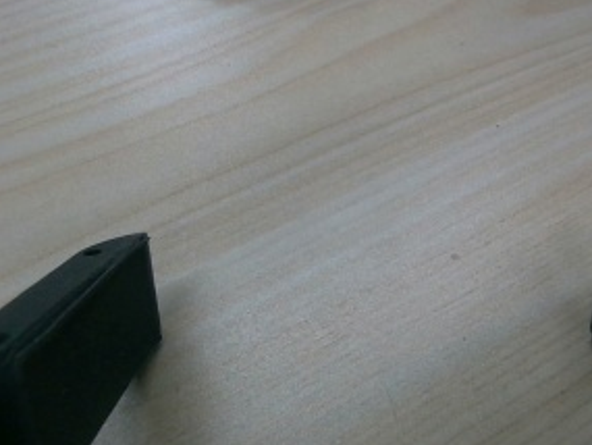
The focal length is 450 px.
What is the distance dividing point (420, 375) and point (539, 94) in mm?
88

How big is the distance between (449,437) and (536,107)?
9.1 centimetres

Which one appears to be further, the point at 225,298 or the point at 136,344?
the point at 225,298

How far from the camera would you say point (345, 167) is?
118 millimetres

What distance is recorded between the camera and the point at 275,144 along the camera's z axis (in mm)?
122

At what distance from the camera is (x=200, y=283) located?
4.20 inches

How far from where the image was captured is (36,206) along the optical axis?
119 mm

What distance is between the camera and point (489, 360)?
0.307 ft

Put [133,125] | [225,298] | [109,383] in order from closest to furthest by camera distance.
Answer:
[109,383] < [225,298] < [133,125]

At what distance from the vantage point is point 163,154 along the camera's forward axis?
123 mm

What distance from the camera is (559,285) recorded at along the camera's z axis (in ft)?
0.326

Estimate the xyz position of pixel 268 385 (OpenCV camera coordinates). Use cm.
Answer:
(-0.5, 3.4, 9.6)

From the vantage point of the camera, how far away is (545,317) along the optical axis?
9.7cm

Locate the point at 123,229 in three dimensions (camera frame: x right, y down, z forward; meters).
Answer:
(-0.042, 0.002, 0.114)

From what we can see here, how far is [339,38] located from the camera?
13.8cm

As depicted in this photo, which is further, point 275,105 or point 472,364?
point 275,105

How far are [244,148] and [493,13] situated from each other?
9.3cm

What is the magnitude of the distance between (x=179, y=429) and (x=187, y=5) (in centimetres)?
12.5

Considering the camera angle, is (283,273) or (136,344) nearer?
(136,344)

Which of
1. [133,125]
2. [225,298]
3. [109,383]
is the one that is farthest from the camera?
[133,125]

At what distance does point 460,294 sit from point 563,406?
31 millimetres

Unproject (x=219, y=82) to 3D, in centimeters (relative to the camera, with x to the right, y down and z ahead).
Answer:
(-2.2, -4.1, 13.3)

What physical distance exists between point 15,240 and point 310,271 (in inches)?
2.83
